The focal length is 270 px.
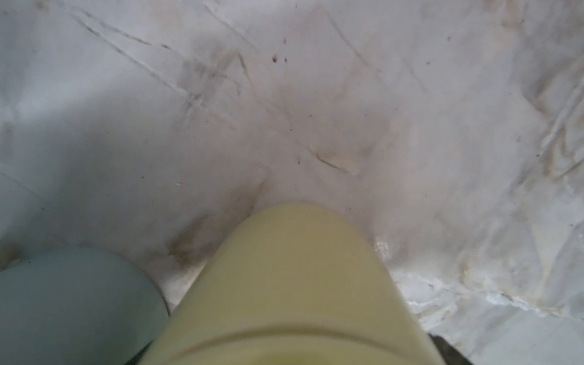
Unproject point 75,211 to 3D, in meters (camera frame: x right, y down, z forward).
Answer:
(-0.098, 0.013, 0.126)

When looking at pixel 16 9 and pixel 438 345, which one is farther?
pixel 16 9

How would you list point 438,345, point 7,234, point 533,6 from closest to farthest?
1. point 438,345
2. point 533,6
3. point 7,234

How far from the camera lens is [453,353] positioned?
0.078 m

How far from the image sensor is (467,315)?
5.18 inches

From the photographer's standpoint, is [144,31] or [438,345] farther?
[144,31]

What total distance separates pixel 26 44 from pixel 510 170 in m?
0.208

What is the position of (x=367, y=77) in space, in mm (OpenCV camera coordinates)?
(31, -40, 113)

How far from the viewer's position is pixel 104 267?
0.120 meters

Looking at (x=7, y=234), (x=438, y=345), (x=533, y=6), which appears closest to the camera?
(x=438, y=345)

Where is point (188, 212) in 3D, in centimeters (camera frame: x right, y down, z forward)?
(-4.7, 1.3, 12.5)

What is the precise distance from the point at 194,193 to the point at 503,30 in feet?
0.468

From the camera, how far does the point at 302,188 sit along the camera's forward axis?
12.2 cm

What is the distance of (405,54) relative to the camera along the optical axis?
112 millimetres

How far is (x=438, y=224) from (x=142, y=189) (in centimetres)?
13.5

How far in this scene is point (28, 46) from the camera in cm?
11.4

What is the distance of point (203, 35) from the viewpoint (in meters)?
0.112

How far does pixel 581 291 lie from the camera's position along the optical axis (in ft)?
0.421

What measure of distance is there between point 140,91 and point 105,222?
0.190ft

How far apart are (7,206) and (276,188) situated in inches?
4.79

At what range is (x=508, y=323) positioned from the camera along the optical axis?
0.433ft

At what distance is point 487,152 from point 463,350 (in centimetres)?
9.4

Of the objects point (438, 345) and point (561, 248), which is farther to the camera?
point (561, 248)
